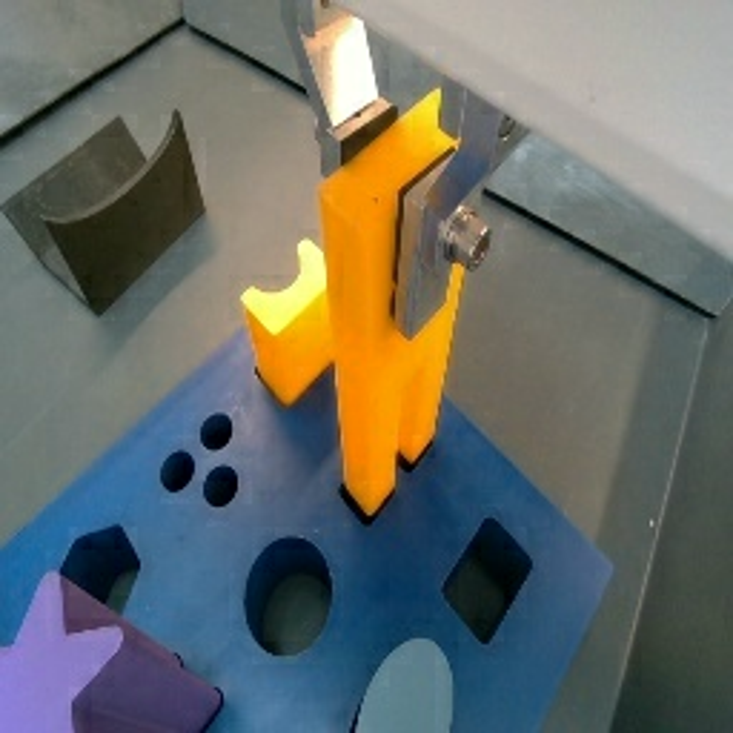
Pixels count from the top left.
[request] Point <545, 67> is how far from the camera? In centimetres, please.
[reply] 6.4 centimetres
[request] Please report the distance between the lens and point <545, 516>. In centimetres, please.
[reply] 23.6 centimetres
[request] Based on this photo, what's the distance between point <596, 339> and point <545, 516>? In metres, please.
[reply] 0.161 metres
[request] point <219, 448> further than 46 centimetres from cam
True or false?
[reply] False
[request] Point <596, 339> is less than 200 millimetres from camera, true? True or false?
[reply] False
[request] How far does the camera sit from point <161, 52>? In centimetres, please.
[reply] 53.9 centimetres
